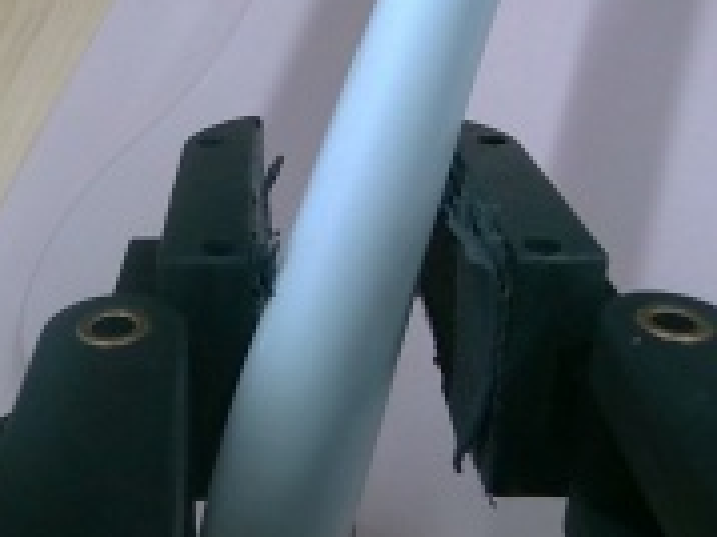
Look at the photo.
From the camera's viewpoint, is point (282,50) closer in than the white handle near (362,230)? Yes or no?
no
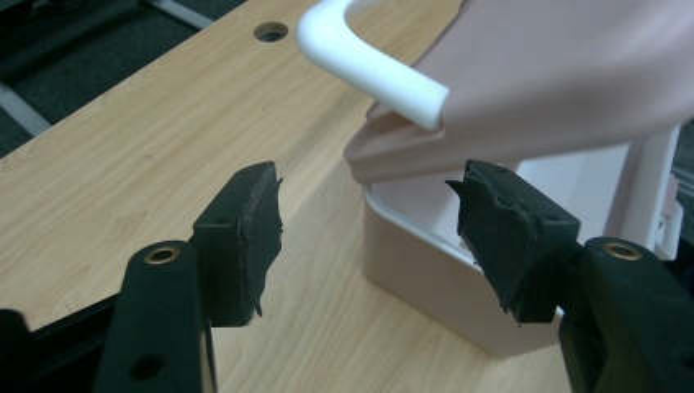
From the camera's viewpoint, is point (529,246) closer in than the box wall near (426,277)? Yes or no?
yes
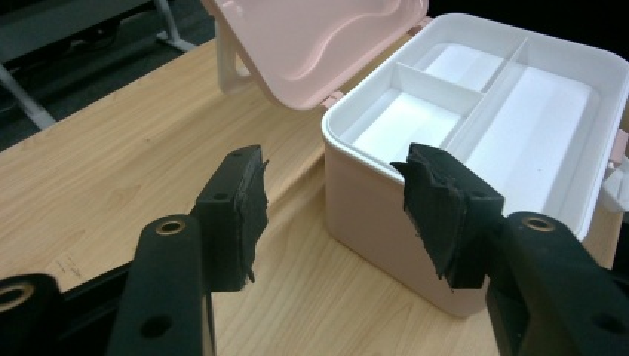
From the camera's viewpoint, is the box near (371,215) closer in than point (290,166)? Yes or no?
yes
